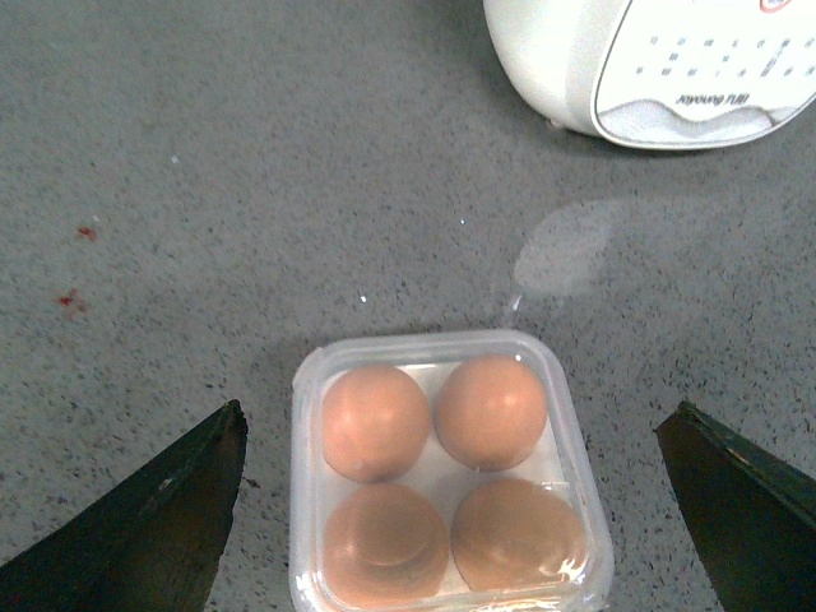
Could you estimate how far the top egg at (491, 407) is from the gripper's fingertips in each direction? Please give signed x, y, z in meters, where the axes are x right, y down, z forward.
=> 0.020, 0.011, 0.072
